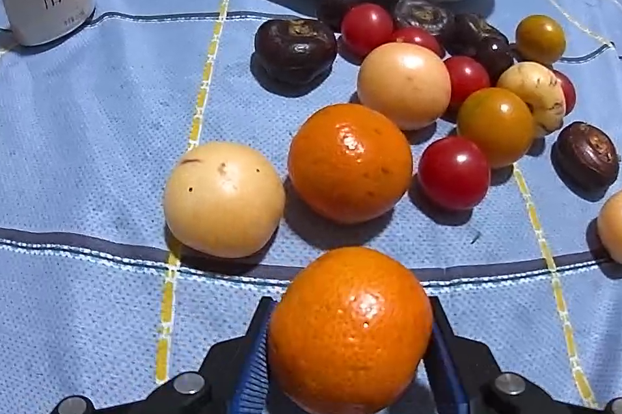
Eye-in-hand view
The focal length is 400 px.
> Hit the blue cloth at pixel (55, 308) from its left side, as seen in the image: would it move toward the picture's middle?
yes
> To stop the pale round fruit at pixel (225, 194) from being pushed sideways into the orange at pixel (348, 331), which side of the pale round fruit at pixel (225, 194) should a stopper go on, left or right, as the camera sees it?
right
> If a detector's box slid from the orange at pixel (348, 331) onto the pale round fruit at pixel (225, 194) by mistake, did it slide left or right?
left
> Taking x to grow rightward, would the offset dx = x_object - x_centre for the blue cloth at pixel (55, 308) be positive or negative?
negative
